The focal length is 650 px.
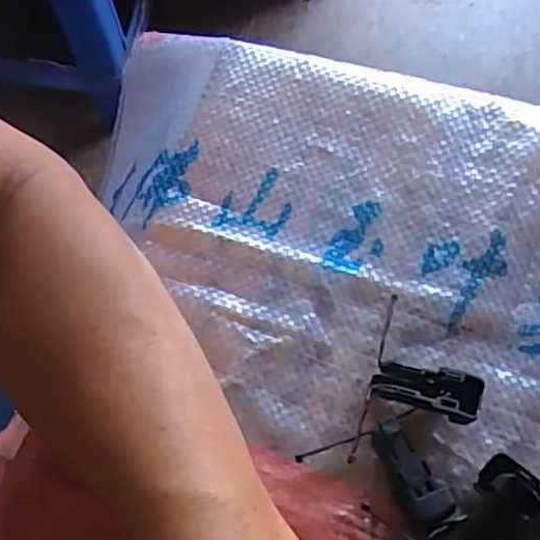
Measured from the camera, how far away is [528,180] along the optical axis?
34.6cm

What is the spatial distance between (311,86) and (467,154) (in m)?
0.094

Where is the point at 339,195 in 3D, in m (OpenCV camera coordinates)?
(0.037, -0.039, 0.349)

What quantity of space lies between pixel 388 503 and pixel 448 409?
50mm

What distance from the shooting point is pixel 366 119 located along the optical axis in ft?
1.193

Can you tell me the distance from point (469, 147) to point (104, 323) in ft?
0.716

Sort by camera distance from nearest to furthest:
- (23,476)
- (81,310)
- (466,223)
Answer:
(81,310) < (23,476) < (466,223)

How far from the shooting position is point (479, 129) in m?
0.361

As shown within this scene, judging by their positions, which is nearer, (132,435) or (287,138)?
(132,435)

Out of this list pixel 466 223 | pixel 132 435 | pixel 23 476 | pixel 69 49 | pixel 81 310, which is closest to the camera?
pixel 132 435

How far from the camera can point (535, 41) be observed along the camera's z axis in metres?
1.327

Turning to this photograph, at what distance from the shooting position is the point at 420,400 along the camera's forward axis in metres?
0.293

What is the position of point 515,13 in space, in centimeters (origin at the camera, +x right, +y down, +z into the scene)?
(48.0, -50.2, 132.2)

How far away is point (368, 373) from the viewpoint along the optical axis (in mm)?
315

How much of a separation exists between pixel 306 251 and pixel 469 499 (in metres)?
0.139

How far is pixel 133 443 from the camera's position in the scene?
0.746 ft

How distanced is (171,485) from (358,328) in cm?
13.9

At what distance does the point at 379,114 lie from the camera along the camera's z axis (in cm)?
36.4

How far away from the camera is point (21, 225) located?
10.26 inches

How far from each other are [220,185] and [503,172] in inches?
5.85

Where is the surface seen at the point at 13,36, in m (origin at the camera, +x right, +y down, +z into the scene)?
(-0.404, -0.368, 1.016)

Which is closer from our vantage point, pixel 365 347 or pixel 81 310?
pixel 81 310

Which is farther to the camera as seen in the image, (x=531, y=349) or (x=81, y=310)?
(x=531, y=349)
